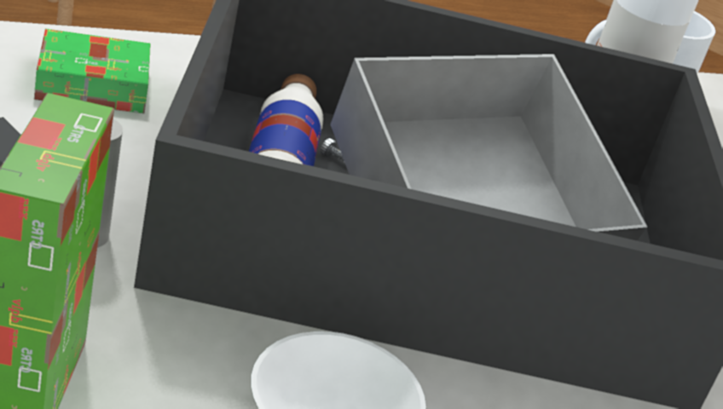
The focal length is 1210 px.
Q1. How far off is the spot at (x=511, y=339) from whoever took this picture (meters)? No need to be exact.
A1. 0.82 m.

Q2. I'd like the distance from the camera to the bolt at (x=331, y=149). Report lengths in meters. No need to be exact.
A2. That's 1.00 m.

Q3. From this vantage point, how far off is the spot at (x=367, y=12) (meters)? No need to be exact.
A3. 1.01 m.

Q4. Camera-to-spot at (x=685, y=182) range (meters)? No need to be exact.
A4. Depth: 0.95 m.

